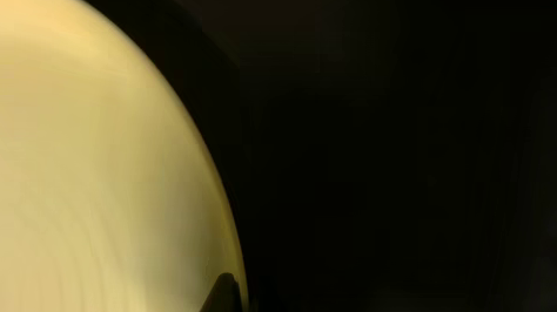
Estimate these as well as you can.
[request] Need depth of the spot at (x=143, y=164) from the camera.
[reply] 100 mm
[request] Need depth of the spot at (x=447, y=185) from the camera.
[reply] 98 mm
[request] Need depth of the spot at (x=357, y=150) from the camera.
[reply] 101 mm
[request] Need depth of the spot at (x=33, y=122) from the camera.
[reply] 103 mm
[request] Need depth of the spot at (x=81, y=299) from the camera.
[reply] 105 mm
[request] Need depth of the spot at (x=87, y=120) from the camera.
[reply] 102 mm
